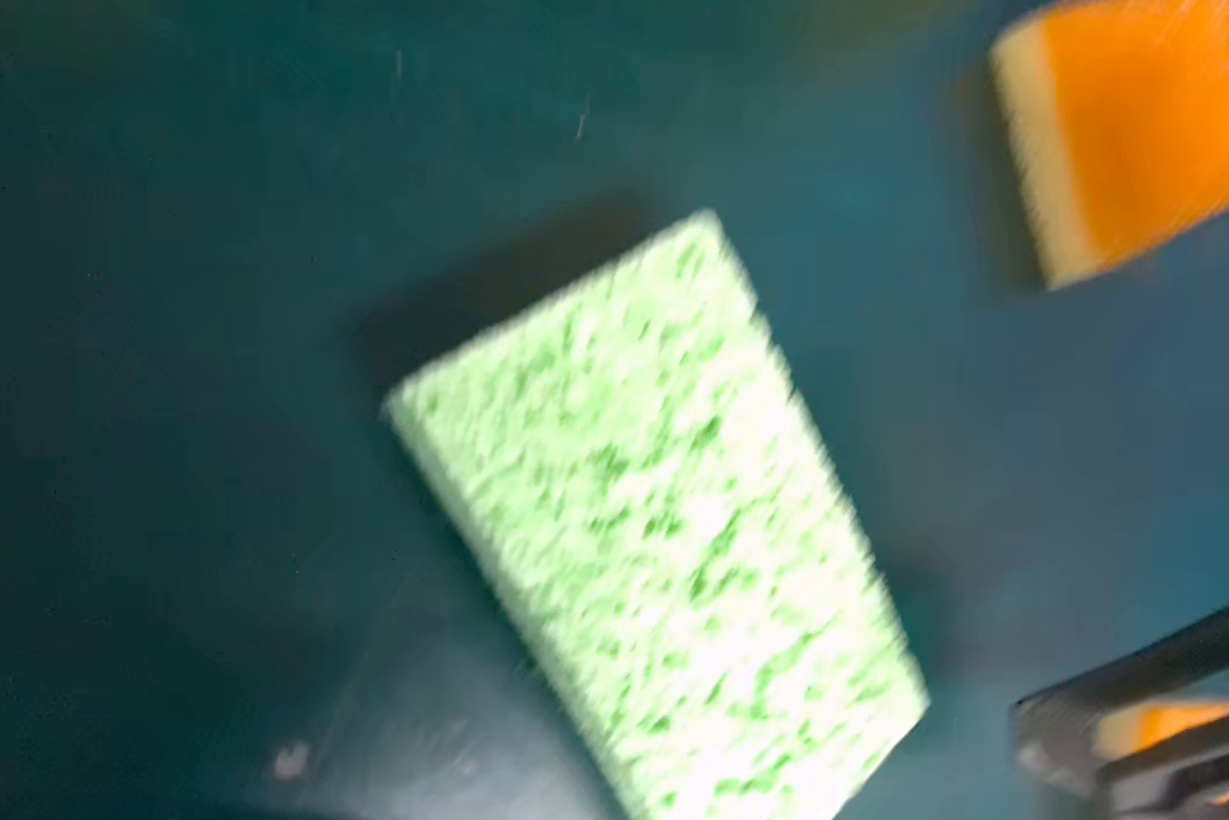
- Give an estimate of the overall length of the green sponge @ column 611, row 437.
- Around 11.3 centimetres.
- Give me the width of the green sponge @ column 611, row 437, please.
- Around 6.9 centimetres.
- depth from camera for the green sponge @ column 611, row 437
- Around 13.8 centimetres.
